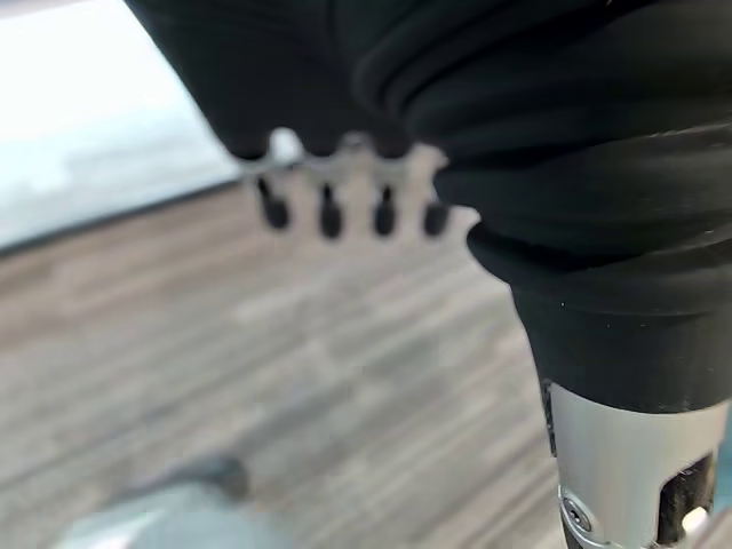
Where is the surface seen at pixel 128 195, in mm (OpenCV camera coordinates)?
(-445, -182, 652)

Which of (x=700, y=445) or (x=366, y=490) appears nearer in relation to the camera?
(x=700, y=445)

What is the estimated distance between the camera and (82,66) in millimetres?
596

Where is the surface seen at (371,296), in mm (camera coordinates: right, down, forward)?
(-6, 3, 707)

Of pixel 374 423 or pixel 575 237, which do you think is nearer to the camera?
pixel 575 237

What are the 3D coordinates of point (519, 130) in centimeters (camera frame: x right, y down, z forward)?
(2.6, -2.9, 6.4)

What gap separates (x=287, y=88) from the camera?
97 mm

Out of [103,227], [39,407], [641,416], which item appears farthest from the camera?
[103,227]

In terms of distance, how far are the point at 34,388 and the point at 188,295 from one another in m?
0.243

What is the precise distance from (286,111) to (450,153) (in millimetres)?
54

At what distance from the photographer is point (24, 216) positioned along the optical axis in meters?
0.582

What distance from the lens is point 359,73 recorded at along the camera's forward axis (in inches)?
2.96

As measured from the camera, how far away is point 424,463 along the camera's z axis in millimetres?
601

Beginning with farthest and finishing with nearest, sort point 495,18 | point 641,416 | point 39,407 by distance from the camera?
point 39,407, point 641,416, point 495,18

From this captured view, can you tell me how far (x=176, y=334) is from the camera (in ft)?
1.963

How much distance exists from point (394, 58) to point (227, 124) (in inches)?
2.48

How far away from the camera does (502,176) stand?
0.231 feet

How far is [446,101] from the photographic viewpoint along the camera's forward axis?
2.67 inches

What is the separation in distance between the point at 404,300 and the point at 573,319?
0.635m

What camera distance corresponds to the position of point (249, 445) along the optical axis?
561mm

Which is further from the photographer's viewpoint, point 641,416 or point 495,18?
point 641,416

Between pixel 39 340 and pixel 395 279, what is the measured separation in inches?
23.40

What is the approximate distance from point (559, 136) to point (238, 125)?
3.49 inches
